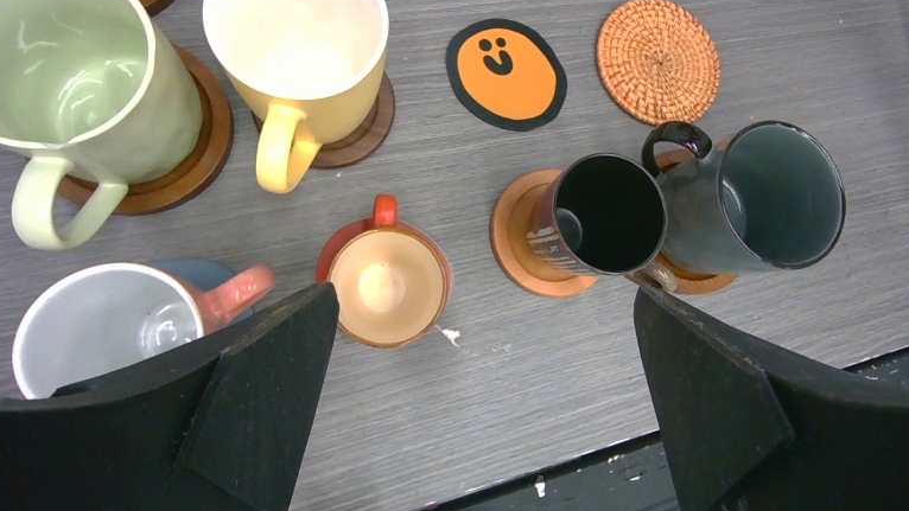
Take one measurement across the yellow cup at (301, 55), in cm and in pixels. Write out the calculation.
True size ≈ 7.5 cm
Edge pixels: (231, 81), (389, 25)
Size in pixels = √((389 − 231)² + (81 − 25)²) = 168 px
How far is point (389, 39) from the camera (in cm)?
35.4
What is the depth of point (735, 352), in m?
0.091
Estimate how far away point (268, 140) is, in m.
0.229
